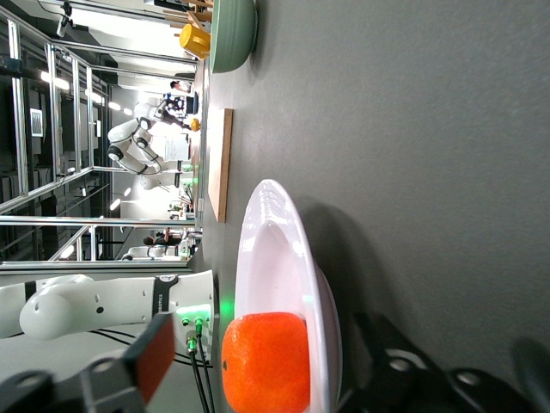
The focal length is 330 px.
<question>Can you tell how much farther the camera is from point <207, 317> than from point <504, 159>? A rough figure will do.</question>
<answer>Point <207, 317> sits 63 centimeters further back.</answer>
<question>Compute the depth of point <469, 105> in camera coordinates. A rough figure will do.</question>
<answer>Point <469, 105> sits about 11 centimeters away.</answer>
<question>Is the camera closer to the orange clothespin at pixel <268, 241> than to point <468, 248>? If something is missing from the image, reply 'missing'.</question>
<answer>missing</answer>
